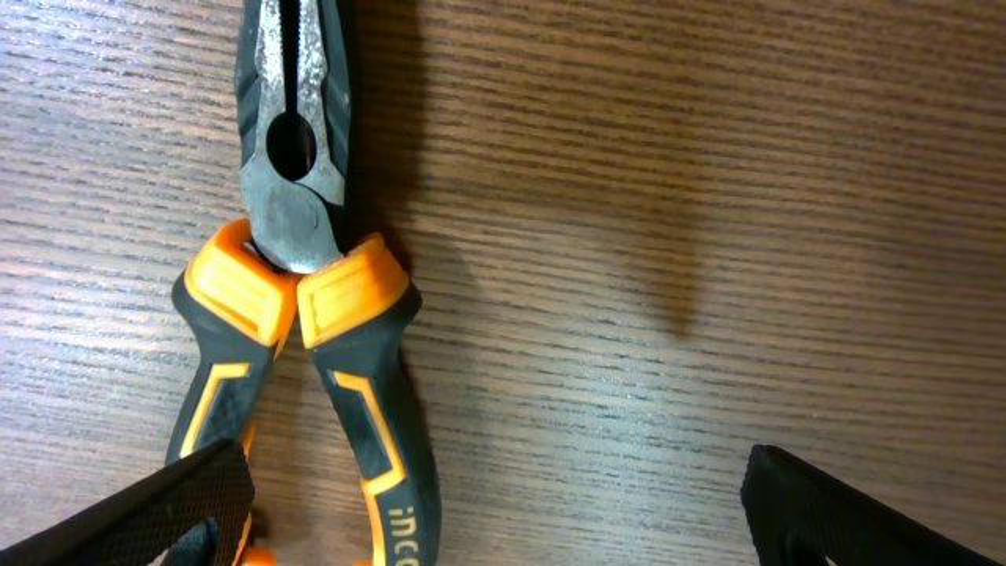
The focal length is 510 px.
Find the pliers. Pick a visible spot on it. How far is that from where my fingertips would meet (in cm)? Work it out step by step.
Where the fingertips would meet: at (497, 468), depth ≈ 9.5 cm
Pliers: at (271, 274), depth ≈ 9.0 cm
Forward = object depth − fingertip depth = 9.0 − 9.5 = -0.5 cm
Right of the fingertips ≈ -4.0 cm
Down from the fingertips ≈ -3.6 cm
Straight-line distance = √(forward² + right² + down²) = √((-0.5)² + (-4.0)² + (-3.6)²) = 5.4 cm
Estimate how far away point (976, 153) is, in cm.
9.8
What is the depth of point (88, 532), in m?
0.061
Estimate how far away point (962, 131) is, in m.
0.096
